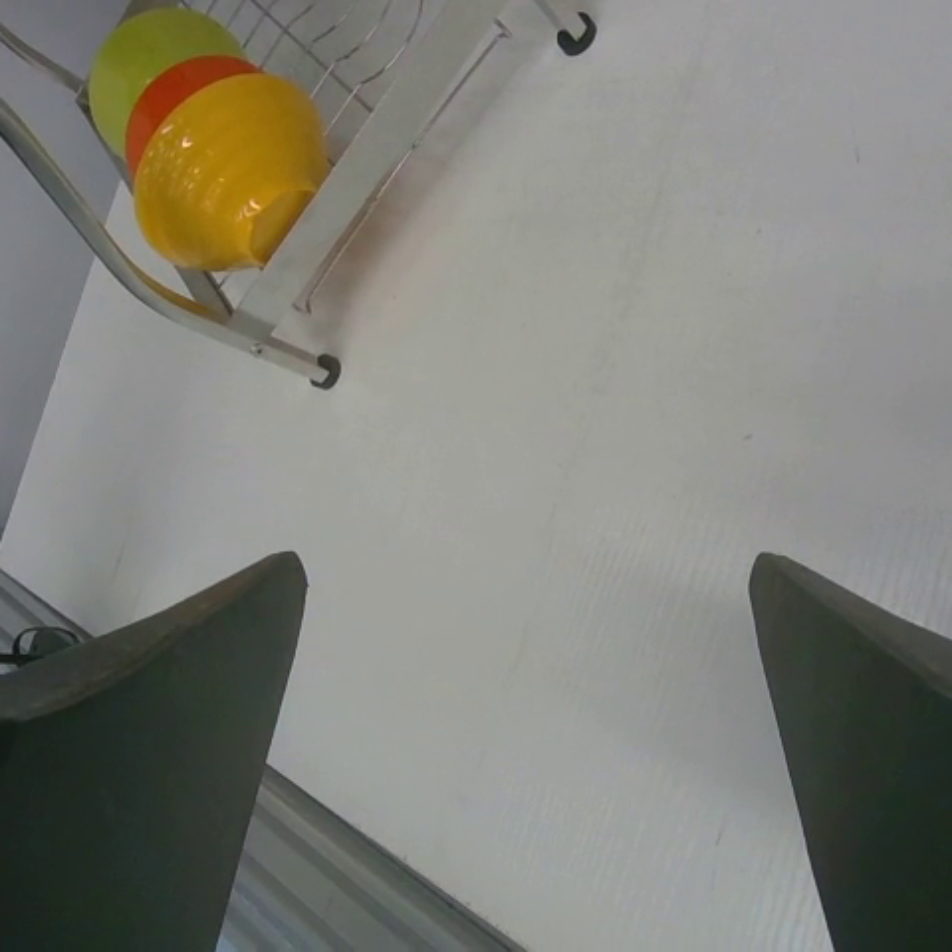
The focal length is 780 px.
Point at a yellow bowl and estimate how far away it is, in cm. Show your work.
Location: (233, 167)
Edge pixels: (166, 258), (292, 84)
Span in the image = √((292 − 166)² + (258 − 84)²) = 215 px
Real span ≈ 12.0 cm
Distance = focal length × real span ÷ span in the image = 780 × 12.0 ÷ 215 = 43.5 cm
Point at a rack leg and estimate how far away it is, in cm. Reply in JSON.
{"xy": [572, 40], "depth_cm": 44.7}
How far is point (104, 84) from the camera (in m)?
0.475
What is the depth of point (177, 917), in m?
0.100
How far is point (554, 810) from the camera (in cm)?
36.8
